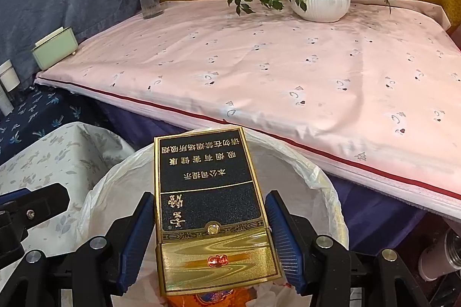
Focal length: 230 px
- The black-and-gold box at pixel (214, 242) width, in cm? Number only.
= 5.3
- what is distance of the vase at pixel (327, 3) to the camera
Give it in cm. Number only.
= 40.7
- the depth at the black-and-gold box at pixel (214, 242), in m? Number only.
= 0.100
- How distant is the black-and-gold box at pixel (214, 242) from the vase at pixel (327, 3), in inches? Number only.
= 20.8
